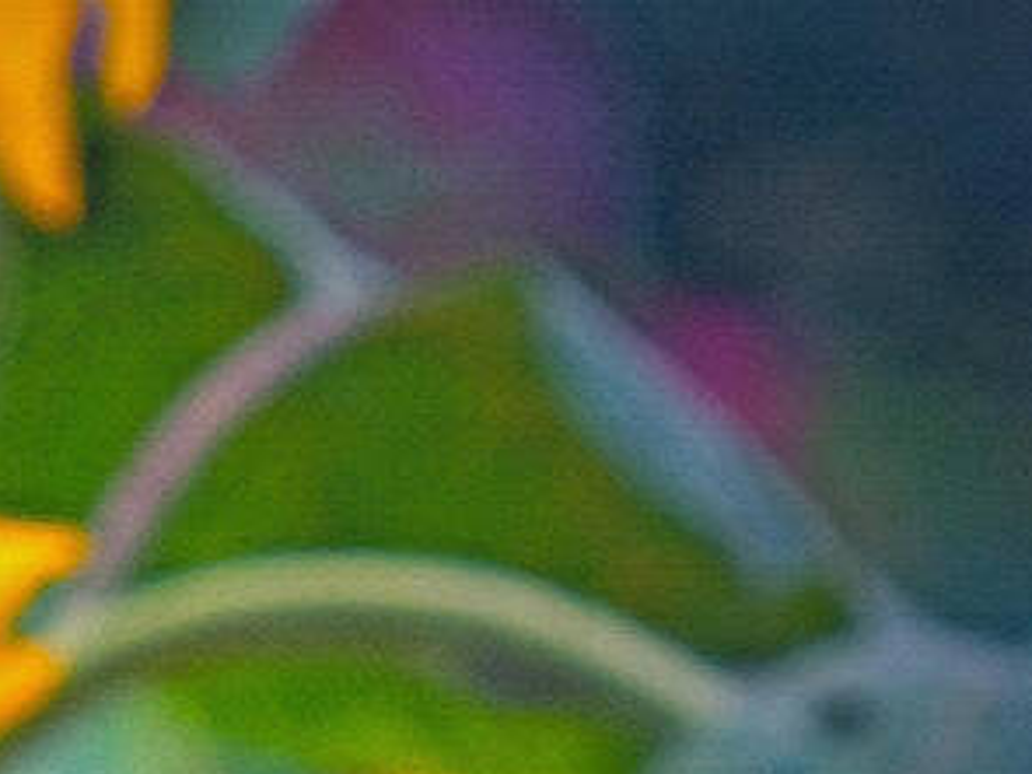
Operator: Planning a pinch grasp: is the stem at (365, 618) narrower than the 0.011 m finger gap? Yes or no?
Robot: No.
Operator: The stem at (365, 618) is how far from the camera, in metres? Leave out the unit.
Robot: 1.047
